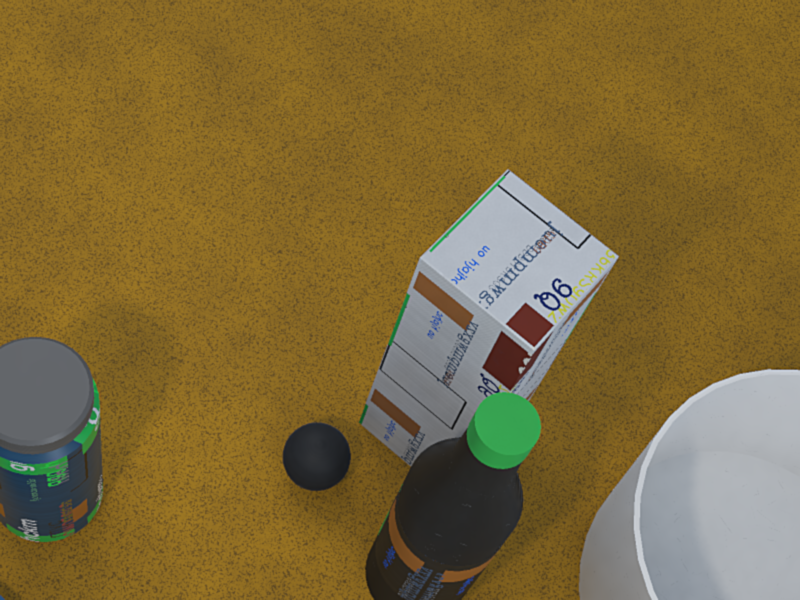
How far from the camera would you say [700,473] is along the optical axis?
89.8cm

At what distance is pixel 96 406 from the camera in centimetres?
71.9

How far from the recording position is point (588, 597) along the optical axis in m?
0.83

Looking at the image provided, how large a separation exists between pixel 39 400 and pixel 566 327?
0.27 m

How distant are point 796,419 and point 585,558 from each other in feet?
0.49

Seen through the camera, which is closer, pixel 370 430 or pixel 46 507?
pixel 46 507

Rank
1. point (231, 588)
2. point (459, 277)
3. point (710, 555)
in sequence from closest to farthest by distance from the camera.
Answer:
point (459, 277) < point (231, 588) < point (710, 555)

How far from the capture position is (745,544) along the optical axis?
0.88 metres

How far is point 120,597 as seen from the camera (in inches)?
31.83

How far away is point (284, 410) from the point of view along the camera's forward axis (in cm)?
87.6

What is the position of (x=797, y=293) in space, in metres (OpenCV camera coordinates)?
(0.267, -0.004, 0.976)

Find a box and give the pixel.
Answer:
[483, 316]

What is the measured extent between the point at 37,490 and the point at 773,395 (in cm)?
41.3

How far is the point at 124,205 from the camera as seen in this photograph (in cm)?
92.1

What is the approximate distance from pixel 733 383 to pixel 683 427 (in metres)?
0.05

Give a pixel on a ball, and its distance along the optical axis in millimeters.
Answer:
(316, 456), 825 millimeters

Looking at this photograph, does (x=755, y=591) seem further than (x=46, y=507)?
Yes

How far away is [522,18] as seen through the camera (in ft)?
3.43

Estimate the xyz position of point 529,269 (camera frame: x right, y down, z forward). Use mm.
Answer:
(63, -15, 702)
